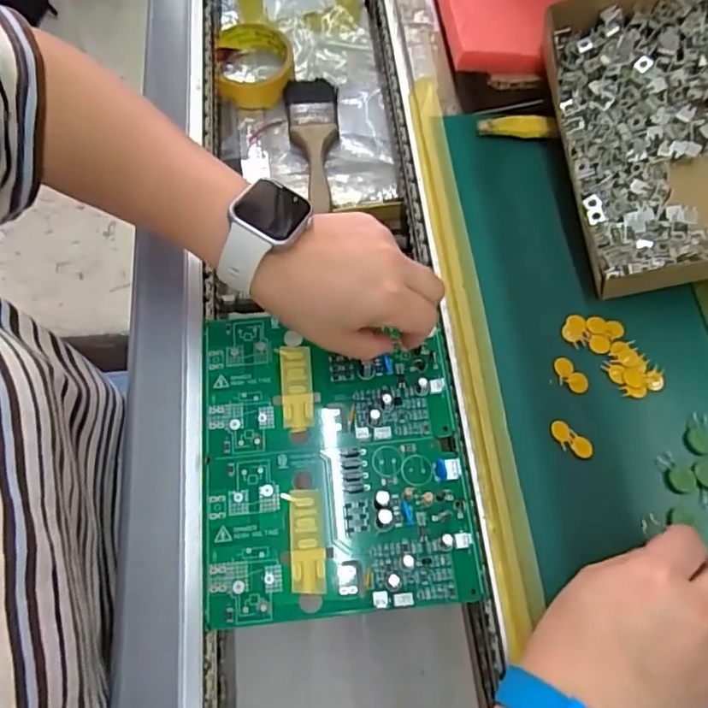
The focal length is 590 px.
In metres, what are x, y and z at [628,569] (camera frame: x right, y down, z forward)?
(0.128, 0.101, 0.275)

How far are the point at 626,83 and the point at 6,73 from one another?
399mm

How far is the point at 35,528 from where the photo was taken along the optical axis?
0.849ft

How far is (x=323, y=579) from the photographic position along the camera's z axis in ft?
1.122

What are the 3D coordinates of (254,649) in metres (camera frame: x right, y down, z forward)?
(-0.072, 0.212, 0.423)

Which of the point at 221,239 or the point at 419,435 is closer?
the point at 221,239

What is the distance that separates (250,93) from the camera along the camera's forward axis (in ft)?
1.894

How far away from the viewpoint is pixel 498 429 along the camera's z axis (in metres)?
0.360

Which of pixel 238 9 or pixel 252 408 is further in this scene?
pixel 238 9

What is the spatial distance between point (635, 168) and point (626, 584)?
28.5 cm

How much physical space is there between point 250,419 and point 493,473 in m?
0.155

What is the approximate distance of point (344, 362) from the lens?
1.290ft

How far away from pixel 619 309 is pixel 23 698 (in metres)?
0.393

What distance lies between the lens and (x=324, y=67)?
0.609 metres

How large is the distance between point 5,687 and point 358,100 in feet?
1.782

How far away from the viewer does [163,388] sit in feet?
1.359

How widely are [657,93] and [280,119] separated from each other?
337 mm

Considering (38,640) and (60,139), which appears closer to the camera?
(38,640)

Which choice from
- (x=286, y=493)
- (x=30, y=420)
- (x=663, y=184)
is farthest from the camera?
(x=663, y=184)

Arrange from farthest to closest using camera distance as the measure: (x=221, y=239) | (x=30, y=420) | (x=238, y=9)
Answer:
(x=238, y=9), (x=221, y=239), (x=30, y=420)

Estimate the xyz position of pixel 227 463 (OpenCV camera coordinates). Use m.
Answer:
(-0.079, 0.069, 0.368)

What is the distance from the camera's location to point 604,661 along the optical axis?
10.16 inches

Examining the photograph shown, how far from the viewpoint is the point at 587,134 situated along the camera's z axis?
0.415 metres
